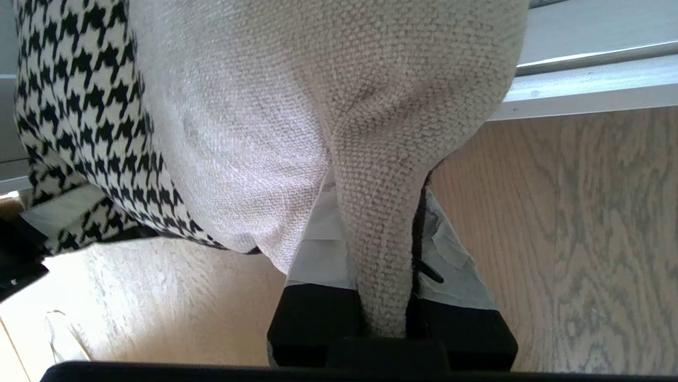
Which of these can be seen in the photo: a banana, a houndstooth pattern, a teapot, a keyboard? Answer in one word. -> Houndstooth
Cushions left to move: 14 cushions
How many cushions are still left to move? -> There are 14 cushions left to move.
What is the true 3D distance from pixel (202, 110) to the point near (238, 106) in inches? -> 1.0 inches
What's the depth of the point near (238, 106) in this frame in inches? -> 4.8 inches
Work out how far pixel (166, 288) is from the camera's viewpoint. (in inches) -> 26.9 inches
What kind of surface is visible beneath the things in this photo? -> A light wood-grain surface
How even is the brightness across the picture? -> Uneven, brighter at the lower left
